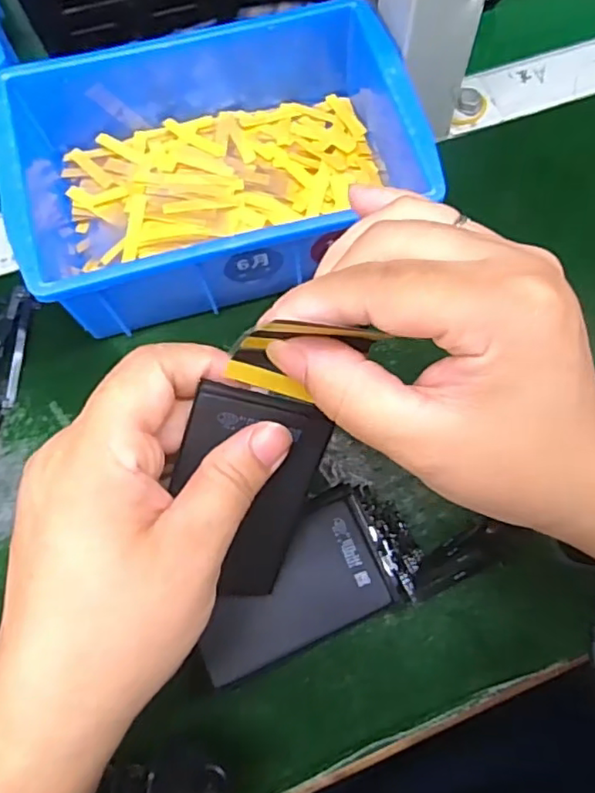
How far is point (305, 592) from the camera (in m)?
0.235
